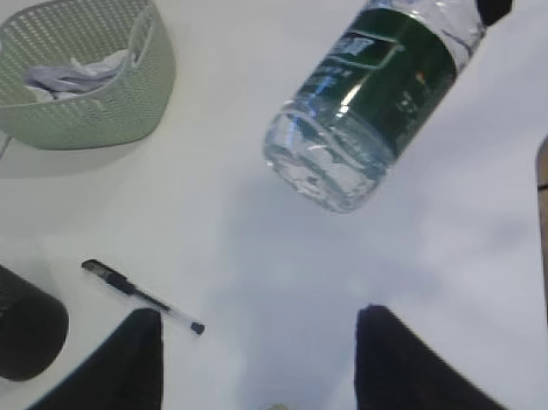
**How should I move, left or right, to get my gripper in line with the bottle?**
Right.

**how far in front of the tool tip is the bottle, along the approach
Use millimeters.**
Approx. 120 millimetres.

